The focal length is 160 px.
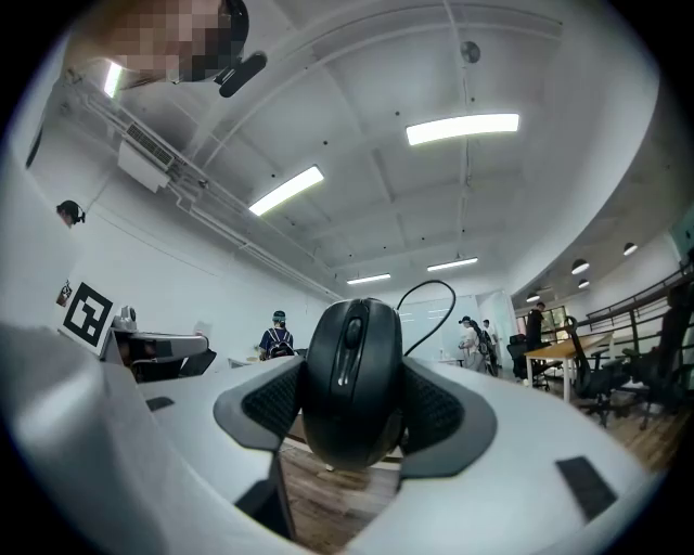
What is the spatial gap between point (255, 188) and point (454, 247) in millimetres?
4949

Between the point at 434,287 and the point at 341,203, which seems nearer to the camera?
the point at 341,203

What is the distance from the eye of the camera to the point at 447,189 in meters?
2.64

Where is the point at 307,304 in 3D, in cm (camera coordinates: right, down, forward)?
(-130.6, 75.2, 471.1)

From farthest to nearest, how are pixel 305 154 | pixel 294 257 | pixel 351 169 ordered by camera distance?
pixel 294 257
pixel 351 169
pixel 305 154

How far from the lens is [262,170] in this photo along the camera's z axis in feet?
7.38

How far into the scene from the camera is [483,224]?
3.36m

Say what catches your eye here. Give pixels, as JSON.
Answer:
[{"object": "mouse", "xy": [351, 379]}]

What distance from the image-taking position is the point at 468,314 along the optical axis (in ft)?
12.68

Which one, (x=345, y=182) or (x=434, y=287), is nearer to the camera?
(x=345, y=182)

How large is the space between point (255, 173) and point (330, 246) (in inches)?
103.80

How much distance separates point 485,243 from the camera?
3.80 metres

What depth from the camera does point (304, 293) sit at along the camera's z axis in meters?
4.71

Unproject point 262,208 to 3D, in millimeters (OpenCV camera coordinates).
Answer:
(-1219, -961, 1996)

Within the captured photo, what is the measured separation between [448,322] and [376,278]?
92.25 inches

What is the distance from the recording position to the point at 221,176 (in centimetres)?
215.8

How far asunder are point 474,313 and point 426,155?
13.069 ft

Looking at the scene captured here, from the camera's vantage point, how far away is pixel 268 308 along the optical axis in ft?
11.48
